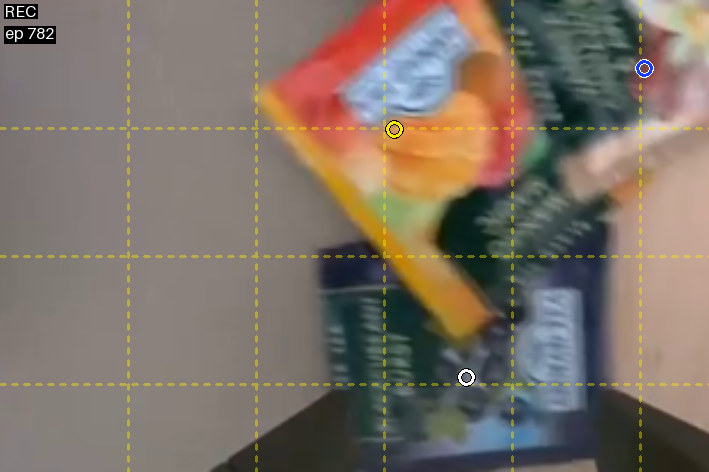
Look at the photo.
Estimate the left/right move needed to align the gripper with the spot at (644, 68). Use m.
Right 0.043m
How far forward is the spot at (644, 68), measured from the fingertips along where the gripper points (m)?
0.056m
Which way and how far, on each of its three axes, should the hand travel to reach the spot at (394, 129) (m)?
Left 0.018m; up 0.049m; forward 0.048m
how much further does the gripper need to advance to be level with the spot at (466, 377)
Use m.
0.038m
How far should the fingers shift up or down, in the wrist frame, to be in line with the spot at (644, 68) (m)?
Up 0.064m
